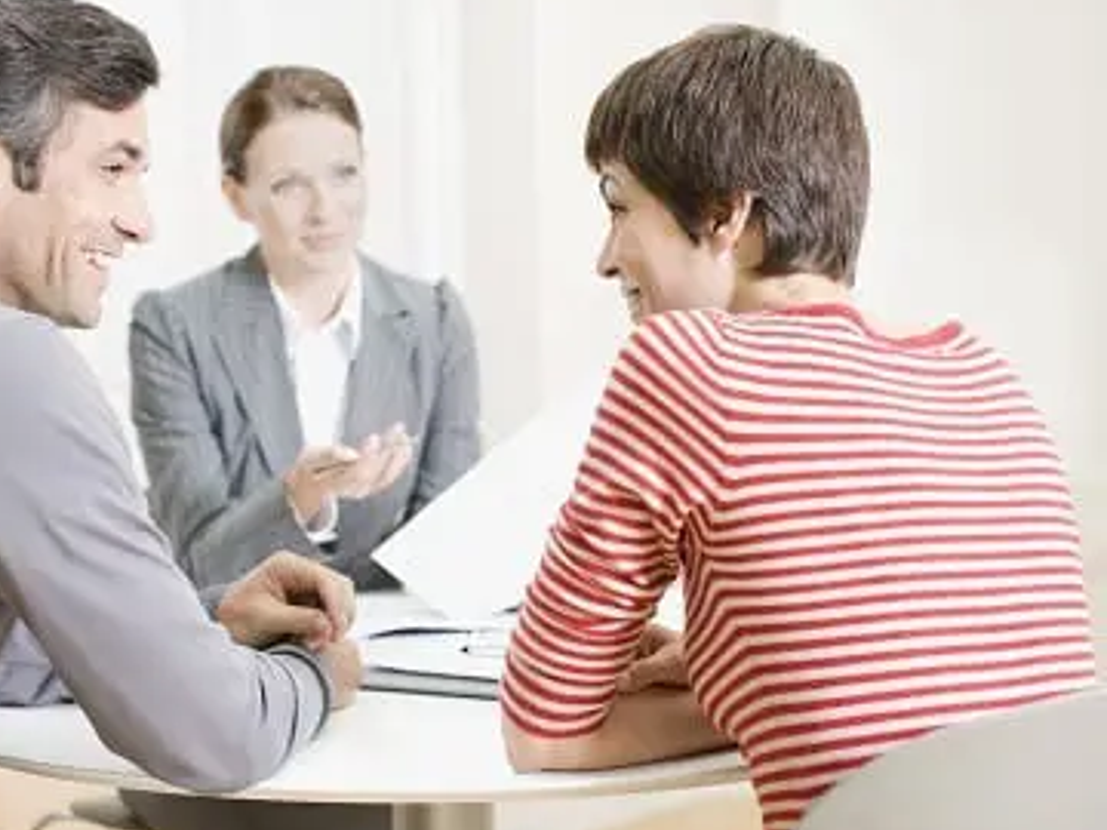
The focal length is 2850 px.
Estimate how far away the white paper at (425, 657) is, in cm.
215.2
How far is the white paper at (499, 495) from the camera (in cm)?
238.8
